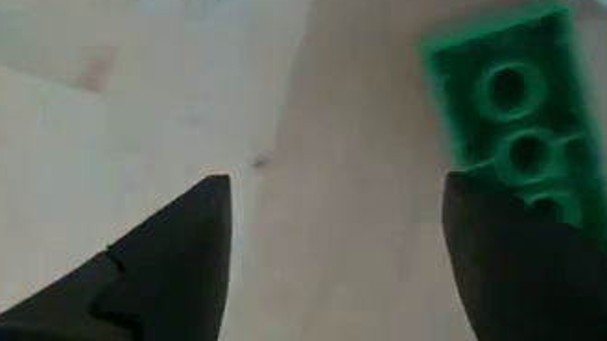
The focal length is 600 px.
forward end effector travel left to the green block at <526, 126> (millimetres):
26
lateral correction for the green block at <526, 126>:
right
